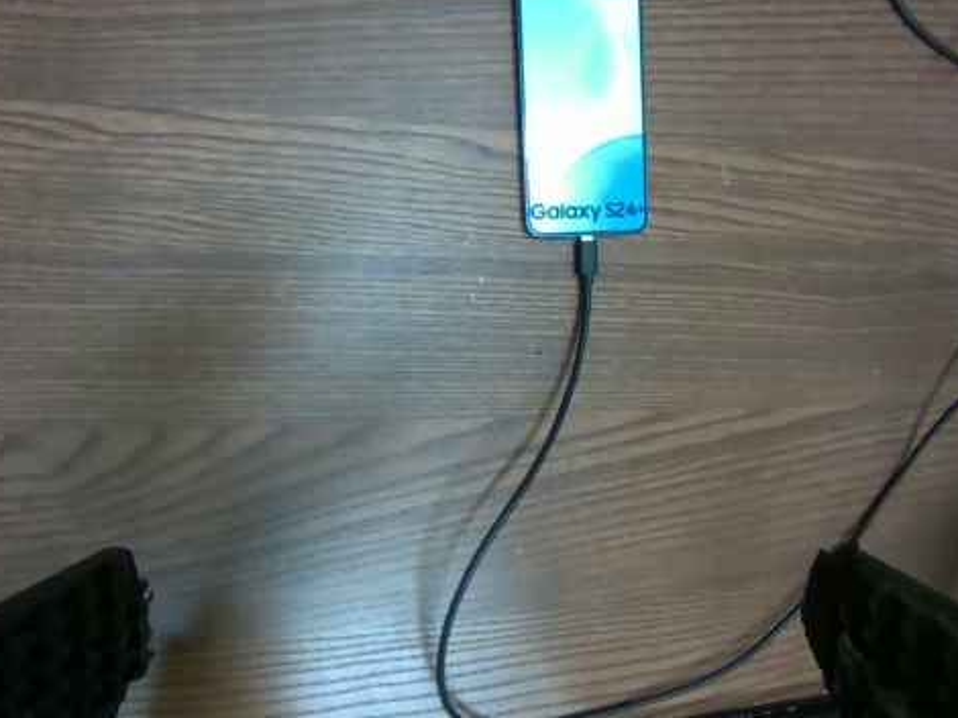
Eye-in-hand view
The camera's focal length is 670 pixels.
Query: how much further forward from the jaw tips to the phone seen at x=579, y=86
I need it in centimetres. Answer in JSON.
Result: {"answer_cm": 33.3}
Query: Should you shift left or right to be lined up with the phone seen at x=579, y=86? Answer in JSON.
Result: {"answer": "right"}
